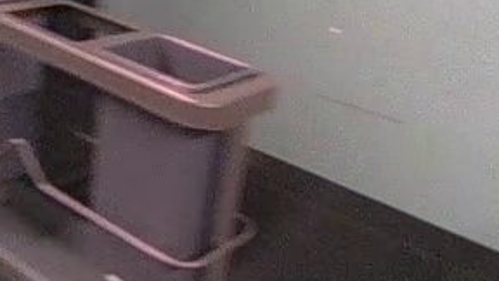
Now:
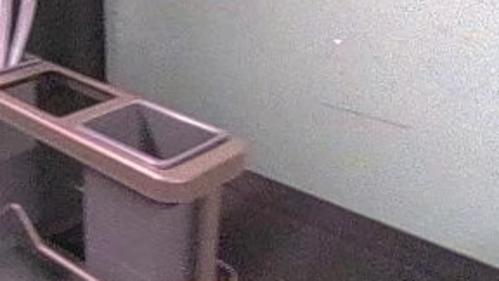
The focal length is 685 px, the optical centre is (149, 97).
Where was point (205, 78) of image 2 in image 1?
hidden
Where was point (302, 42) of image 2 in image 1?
[299, 30]
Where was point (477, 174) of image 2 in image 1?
[468, 172]
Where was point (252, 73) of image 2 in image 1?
[245, 60]
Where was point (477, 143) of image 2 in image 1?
[470, 140]
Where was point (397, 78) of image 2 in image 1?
[394, 71]
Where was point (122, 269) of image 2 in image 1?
[133, 209]
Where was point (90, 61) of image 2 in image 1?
hidden
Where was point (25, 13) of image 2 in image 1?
out of view
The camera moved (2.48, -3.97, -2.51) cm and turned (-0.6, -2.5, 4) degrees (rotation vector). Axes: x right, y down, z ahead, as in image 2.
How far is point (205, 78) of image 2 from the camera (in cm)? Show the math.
Match in image 1: hidden, so can't triangulate
Depth by eye ≈ 103.8 cm
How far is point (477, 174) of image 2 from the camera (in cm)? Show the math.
Match in image 1: (468, 172)
Lens distortion: small
Corrected for the turn = (468, 172) rotated by (0.6, 2.5, -4) degrees = (509, 142)
Disparity in x = 509 − 477 = 32 px
Pixels from centre = 509 − 149 = 360 px
Depth = (focal length × move right − pixels from centre × move ahead) / disparity = (685 × 2.48 − 360 × (-2.51)) / 32 = (1698.8 − (-903.6)) / 32 = 2602.4 / 32 = 81.3 cm
